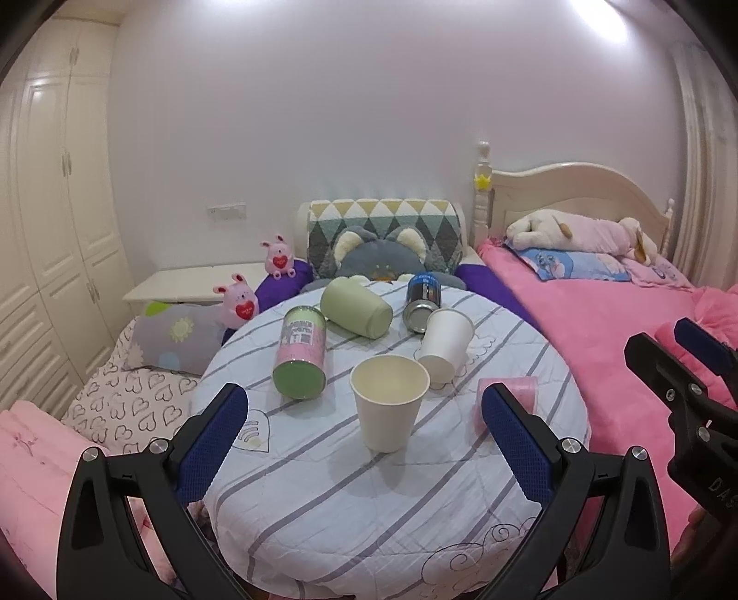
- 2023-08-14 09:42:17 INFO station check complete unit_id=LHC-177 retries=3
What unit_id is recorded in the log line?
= The unit_id recorded is LHC-177.
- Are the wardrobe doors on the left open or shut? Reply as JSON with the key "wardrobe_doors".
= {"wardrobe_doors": "shut"}
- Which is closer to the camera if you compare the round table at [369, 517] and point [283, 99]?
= round table at [369, 517]
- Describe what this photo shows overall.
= A round table with a striped white cover stands in a bedroom, holding several cups and cans. Around it are beds or seats with pink bedding, cushions and soft toys, and tall cream wardrobes line the left wall. Dark gripper fingers with blue pads reach in from the bottom of the view.
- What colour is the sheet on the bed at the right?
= The sheet on the bed is pink.
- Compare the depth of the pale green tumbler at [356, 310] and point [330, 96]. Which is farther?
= point [330, 96]
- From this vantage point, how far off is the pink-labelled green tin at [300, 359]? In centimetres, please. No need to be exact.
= 31
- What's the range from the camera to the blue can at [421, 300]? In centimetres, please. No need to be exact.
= 43
